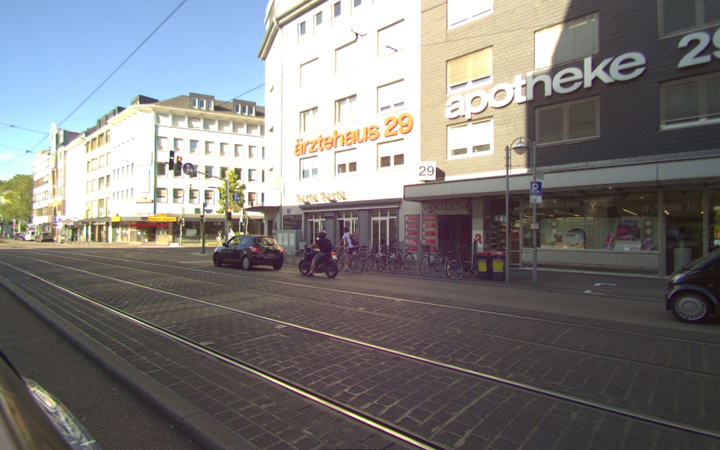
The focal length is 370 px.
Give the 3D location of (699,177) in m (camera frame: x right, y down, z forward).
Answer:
(9.86, -1.27, 10.67)

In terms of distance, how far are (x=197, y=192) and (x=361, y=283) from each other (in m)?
41.3

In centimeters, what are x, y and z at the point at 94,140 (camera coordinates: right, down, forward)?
(-4036, -1250, 5808)

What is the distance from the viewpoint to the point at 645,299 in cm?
917

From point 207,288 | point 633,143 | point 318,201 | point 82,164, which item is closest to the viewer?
point 207,288

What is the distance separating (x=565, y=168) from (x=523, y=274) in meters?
4.29

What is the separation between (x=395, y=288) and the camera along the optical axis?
35.9ft

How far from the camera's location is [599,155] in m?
13.6

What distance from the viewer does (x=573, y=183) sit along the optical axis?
503 inches

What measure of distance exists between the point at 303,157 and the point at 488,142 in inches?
491

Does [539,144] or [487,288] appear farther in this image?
[539,144]

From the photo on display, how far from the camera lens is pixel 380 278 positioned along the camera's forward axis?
14.1 m

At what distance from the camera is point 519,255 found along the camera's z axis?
1872 cm

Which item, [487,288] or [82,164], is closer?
[487,288]

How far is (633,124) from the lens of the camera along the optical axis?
12.9 m

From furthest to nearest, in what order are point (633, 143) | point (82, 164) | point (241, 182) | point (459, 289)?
point (82, 164), point (241, 182), point (633, 143), point (459, 289)

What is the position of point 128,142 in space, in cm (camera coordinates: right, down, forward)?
(-2904, -1010, 4802)

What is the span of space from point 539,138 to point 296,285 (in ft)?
37.2

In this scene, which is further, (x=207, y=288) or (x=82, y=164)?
(x=82, y=164)

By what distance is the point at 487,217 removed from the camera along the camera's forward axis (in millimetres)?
16838

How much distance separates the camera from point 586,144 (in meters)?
13.9

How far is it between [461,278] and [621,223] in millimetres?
6042

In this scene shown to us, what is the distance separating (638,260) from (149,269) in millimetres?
18591
